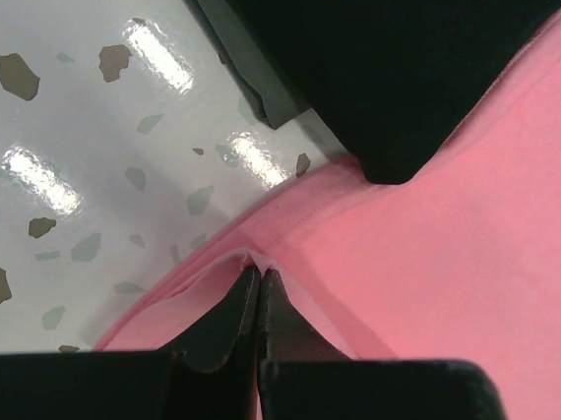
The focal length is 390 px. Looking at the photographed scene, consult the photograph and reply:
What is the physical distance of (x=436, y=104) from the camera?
160mm

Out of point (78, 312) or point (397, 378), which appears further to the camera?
point (78, 312)

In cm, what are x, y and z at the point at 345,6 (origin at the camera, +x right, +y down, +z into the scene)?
(2.6, -8.0, 15.0)

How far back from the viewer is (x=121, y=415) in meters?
0.030

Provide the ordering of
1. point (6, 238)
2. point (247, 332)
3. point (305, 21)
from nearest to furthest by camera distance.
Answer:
point (247, 332) → point (305, 21) → point (6, 238)

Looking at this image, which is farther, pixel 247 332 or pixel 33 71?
pixel 33 71

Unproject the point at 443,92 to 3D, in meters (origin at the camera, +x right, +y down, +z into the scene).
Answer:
(0.068, -0.049, 0.160)

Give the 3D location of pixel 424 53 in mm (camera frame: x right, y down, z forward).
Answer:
(60, -65, 159)

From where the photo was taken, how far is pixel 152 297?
190mm

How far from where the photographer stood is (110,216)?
179mm

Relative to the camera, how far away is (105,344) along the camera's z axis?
0.622ft

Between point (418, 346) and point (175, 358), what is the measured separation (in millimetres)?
234

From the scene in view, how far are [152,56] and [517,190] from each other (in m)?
0.218

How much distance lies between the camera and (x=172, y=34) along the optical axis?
17.0 cm

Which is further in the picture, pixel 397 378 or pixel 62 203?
pixel 62 203

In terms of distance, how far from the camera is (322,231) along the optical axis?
0.205 meters

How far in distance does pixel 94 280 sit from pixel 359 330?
0.146m

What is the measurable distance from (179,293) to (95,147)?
8.0 cm

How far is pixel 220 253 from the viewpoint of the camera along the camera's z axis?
0.192m

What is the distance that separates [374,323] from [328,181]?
9.2cm

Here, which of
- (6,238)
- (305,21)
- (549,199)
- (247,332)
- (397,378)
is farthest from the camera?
(549,199)

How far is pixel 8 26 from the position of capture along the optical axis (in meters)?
0.155

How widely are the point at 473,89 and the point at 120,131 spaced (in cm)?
15.6
